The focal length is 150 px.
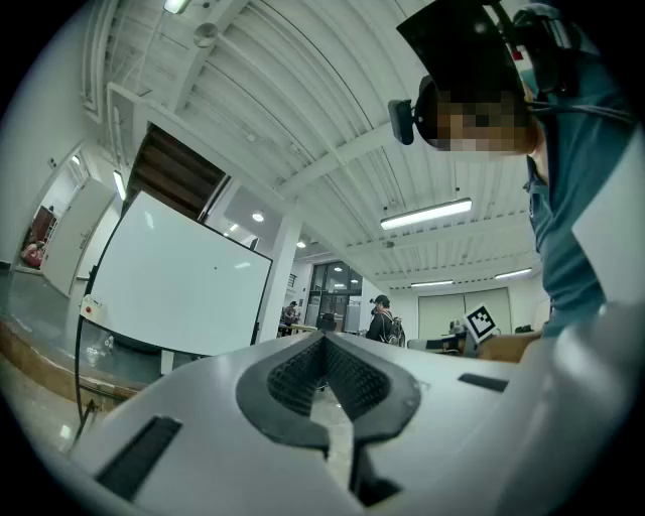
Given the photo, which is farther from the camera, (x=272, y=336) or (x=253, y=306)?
(x=272, y=336)

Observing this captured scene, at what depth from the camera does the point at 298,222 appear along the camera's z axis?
83.30 inches

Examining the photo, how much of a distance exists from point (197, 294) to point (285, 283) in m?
1.028

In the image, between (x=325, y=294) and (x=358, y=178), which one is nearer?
(x=358, y=178)

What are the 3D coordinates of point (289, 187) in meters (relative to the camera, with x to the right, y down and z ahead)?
(-0.413, -0.892, 1.815)

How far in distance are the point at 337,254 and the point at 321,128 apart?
220.5cm

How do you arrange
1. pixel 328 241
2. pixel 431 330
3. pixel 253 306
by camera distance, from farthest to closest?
pixel 431 330
pixel 328 241
pixel 253 306

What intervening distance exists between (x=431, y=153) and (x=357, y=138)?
2.685ft

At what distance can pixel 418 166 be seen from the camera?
140.8cm

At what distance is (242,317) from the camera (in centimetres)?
104.2

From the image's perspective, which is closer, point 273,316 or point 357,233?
point 273,316

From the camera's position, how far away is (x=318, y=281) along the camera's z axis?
5.201m

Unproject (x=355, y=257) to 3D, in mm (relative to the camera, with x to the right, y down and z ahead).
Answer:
(743, -12, 3381)

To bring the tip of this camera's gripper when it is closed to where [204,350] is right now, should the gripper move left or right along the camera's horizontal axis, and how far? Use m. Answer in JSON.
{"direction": "left", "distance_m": 0.794}

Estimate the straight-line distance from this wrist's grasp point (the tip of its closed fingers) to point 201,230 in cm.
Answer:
118.2

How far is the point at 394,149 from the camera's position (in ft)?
4.288

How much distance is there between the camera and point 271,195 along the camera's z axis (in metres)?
1.828

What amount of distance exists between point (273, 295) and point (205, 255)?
877mm

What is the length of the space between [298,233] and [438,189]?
77.24 inches

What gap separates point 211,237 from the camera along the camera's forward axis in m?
0.945

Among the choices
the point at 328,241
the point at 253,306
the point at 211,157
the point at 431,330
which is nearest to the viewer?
the point at 253,306

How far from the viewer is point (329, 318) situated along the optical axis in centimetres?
333.2

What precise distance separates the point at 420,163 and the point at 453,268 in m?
3.229

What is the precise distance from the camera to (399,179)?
1616 mm

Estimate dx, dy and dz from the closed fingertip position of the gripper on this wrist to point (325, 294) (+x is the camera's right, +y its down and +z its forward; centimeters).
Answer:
(8.6, 120.0, 497.8)

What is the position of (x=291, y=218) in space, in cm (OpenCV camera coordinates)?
(-41.6, -54.5, 202.0)

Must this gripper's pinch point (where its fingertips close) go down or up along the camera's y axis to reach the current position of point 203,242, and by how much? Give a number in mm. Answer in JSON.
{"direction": "up", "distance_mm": 162}
